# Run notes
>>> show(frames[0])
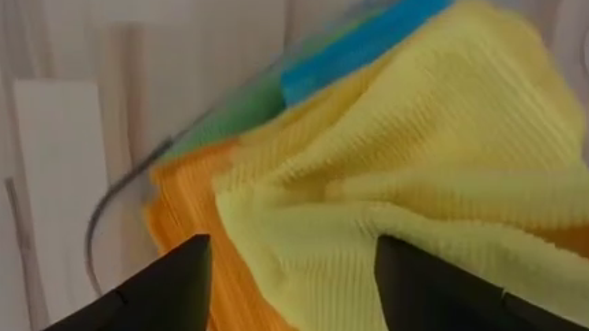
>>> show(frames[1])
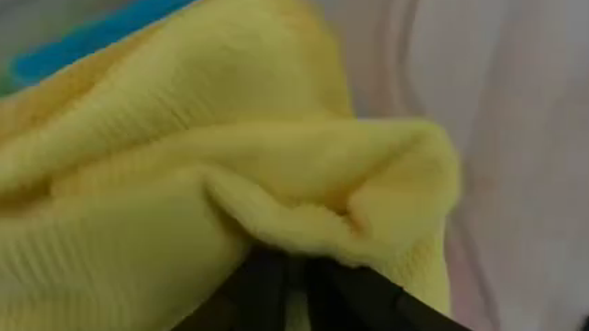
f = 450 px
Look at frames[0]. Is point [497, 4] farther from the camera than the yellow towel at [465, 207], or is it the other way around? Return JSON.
{"answer": "point [497, 4]"}

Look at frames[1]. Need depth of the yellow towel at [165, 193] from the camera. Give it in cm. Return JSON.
{"answer_cm": 9.5}

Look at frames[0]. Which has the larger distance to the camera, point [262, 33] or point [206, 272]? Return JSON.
{"answer": "point [262, 33]"}

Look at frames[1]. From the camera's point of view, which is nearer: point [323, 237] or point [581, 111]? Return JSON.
{"answer": "point [323, 237]"}

